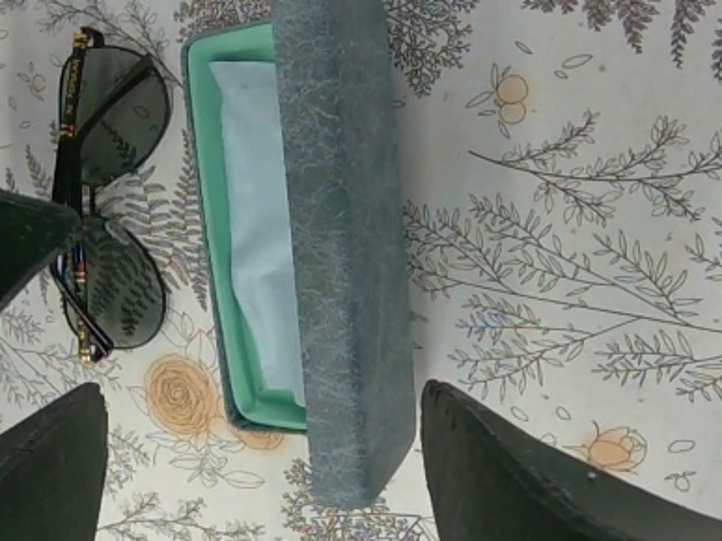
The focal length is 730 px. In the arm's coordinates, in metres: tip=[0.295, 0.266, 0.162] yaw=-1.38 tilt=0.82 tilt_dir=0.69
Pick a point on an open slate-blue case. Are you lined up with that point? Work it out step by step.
Open slate-blue case: at (346, 226)
Where the gripper would land if lowered vertically: (377, 336)
Gap right in the image: about -0.007 m
Gap up in the image: about 0.032 m
Image right, in the arm's axes = (cos(yaw), sin(yaw)) = (cos(-1.38), sin(-1.38)) = (0.190, -0.982)
Image up, in the arm's axes = (-sin(yaw), cos(yaw)) = (0.982, 0.190)
Move = gap right * image right + gap up * image up = -0.007 * (0.190, -0.982) + 0.032 * (0.982, 0.190) = (0.030, 0.013) m
New position = tip + move = (0.295, 0.266) + (0.030, 0.013) = (0.325, 0.279) m
Distance to move = sqrt(0.030^2 + 0.013^2) = 0.033 m
Lined up (within 0.02 m)? 0.033 >= 0.02, so no
